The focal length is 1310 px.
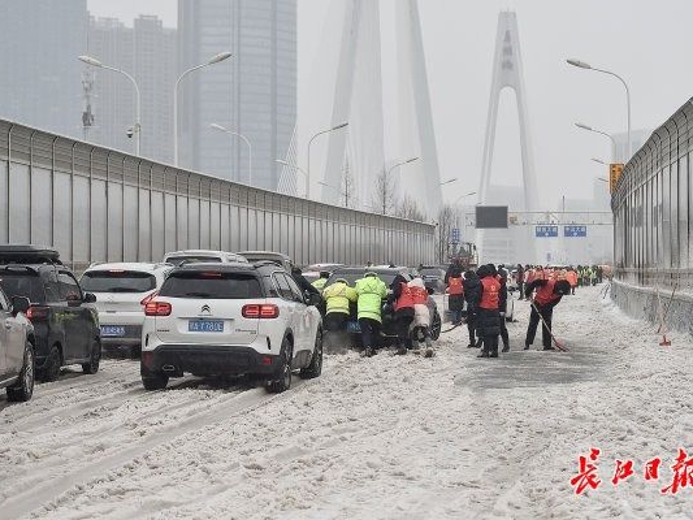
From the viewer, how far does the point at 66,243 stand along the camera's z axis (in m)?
35.6

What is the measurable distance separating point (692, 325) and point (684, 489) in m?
15.7

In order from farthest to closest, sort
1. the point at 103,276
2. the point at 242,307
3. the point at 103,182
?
the point at 103,182, the point at 103,276, the point at 242,307

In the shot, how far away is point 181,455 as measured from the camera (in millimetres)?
9927

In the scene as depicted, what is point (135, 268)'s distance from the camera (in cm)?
2239

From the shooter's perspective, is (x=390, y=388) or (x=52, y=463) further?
(x=390, y=388)

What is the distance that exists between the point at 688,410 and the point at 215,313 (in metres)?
5.78

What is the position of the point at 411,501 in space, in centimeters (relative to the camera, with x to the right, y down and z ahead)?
(40, 148, 800)

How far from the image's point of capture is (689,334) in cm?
2363

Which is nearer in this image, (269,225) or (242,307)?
(242,307)

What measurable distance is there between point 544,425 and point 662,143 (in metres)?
18.7

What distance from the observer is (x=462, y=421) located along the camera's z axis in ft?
40.6

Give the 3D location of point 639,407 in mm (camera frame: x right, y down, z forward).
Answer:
(2875, 1450, 12853)

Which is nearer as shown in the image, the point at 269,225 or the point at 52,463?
the point at 52,463

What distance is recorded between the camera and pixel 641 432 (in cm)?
1086

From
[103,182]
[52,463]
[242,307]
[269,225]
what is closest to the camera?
[52,463]

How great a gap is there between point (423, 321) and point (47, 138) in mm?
14416

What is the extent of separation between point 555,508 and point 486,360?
13827mm

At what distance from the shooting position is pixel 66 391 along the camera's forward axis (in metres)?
15.7

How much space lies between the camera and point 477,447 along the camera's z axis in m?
10.5

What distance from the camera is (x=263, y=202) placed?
196 feet

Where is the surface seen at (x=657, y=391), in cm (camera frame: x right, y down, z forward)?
(342, 145, 1440)

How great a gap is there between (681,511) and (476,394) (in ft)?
25.6
